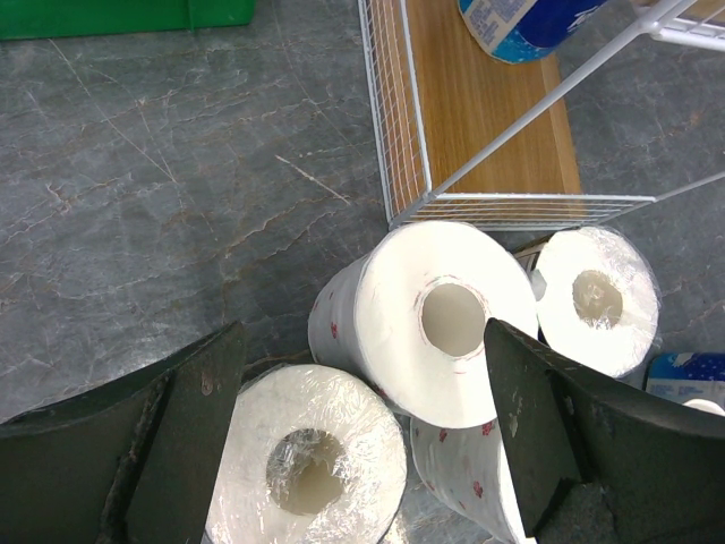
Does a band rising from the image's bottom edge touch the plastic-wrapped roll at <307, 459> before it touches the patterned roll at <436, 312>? Yes
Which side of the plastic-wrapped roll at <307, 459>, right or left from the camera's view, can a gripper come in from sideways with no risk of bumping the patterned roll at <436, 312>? Left
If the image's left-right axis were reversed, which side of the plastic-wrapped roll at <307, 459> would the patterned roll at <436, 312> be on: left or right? Left
